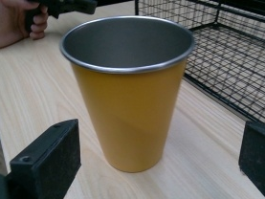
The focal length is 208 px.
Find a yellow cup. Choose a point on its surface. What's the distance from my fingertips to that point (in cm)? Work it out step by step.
Where the fingertips would meet: pixel (155, 130), depth ≈ 11.2 cm
Yellow cup: pixel (130, 90), depth ≈ 11.5 cm
Ahead = object depth − fingertip depth = 11.5 − 11.2 = 0.3 cm
Right of the fingertips ≈ -1.4 cm
Down from the fingertips ≈ -2.2 cm
Total distance = √(ahead² + right² + down²) = √(0.3² + (-1.4)² + (-2.2)²) = 2.6 cm
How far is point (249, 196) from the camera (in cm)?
17.2
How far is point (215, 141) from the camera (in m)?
0.22
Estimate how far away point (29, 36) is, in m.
0.41
